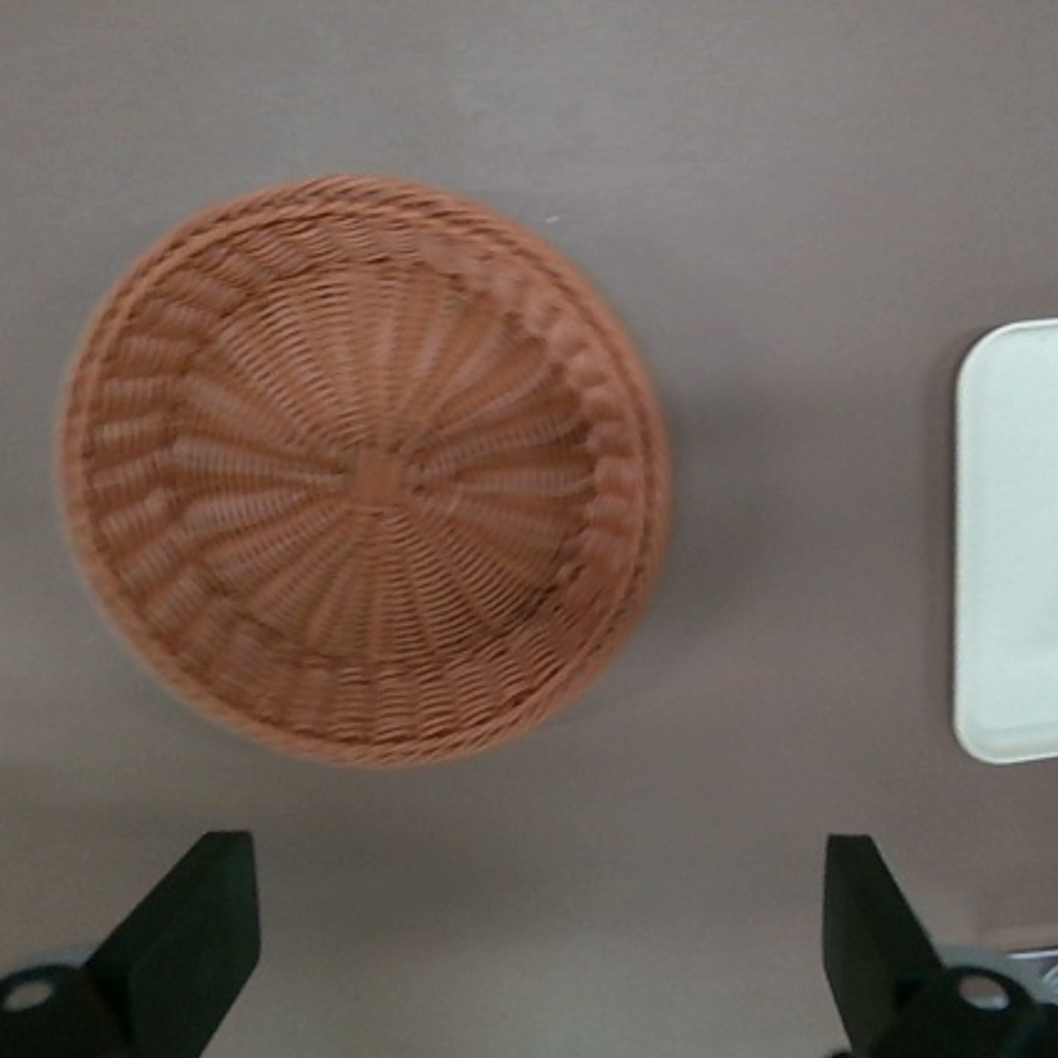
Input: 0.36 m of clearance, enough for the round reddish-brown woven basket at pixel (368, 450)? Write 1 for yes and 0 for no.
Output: 1
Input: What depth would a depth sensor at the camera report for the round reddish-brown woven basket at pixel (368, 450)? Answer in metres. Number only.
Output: 0.501
